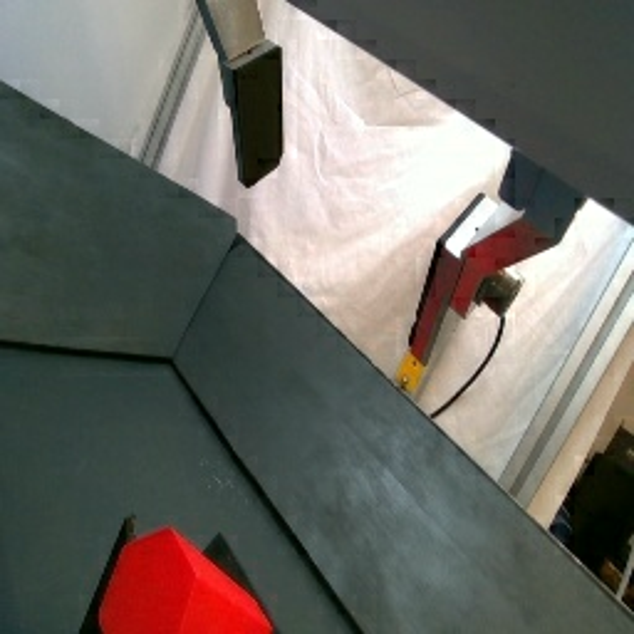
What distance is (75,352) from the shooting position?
1.437 ft

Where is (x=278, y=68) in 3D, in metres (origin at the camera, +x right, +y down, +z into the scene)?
(-0.012, -0.071, 0.144)

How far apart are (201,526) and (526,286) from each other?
18.84 inches

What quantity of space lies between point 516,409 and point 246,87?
519 millimetres

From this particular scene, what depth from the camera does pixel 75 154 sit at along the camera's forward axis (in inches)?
17.98

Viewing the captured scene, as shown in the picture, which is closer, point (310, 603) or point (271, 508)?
point (310, 603)

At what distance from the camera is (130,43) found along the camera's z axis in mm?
919

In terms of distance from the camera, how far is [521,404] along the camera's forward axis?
525 millimetres

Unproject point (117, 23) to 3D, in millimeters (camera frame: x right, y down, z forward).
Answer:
(-443, -514, 886)

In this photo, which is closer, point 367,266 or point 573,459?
point 573,459

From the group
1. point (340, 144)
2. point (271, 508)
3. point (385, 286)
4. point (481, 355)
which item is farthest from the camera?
point (340, 144)

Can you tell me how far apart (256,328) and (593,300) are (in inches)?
17.84

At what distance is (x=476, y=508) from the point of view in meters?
0.431

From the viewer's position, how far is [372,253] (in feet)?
2.086

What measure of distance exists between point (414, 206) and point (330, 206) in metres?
0.151

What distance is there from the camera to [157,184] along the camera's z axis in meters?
0.554

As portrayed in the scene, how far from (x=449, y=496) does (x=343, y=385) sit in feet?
0.538

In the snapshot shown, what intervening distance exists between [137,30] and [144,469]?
871 millimetres

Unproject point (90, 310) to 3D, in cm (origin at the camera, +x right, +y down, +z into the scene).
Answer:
(-25.7, -0.8, 45.1)

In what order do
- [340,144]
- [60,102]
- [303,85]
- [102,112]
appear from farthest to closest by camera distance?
[102,112], [60,102], [303,85], [340,144]

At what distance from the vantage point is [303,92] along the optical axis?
2.502 feet

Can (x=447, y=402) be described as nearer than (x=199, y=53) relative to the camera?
Yes

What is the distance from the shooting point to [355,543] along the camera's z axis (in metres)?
0.411
